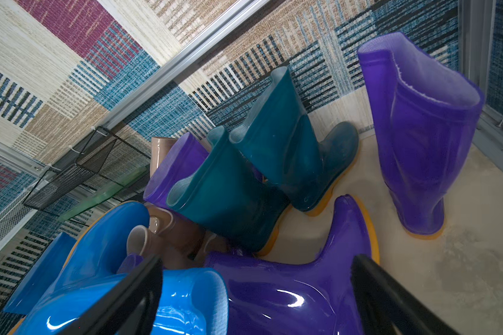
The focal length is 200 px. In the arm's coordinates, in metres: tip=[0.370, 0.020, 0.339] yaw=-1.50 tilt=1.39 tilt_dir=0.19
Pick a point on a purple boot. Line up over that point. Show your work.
Purple boot: pixel (300, 286)
Spot straight below the gripper: below the image
Gap right in the image ≈ -0.073 m
Gap up in the image ≈ 0.075 m
Image right, in the arm's axes = (cos(yaw), sin(yaw)) = (cos(-1.50), sin(-1.50)) = (0.071, -0.997)
Image up, in the arm's axes = (-sin(yaw), cos(yaw)) = (0.997, 0.071)
Move = gap right × image right + gap up × image up = -0.073 × (0.071, -0.997) + 0.075 × (0.997, 0.071) = (0.070, 0.078) m
Target = tip + move = (0.370, 0.020) + (0.070, 0.078) = (0.440, 0.098) m
Distance to move = √(0.070² + 0.078²) = 0.105 m
Lined up already (within 0.02 m)? 0.105 ≥ 0.02, so no
